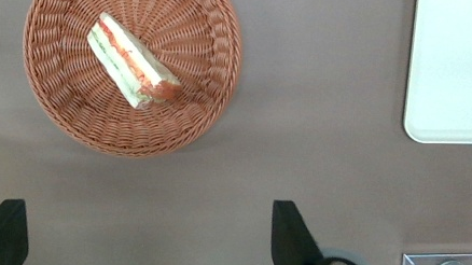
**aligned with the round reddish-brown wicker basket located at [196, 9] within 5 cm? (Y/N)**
N

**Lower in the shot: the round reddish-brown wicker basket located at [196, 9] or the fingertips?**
the fingertips

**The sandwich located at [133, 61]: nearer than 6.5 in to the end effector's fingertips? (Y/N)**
N

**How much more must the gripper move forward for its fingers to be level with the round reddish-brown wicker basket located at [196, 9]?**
about 440 mm

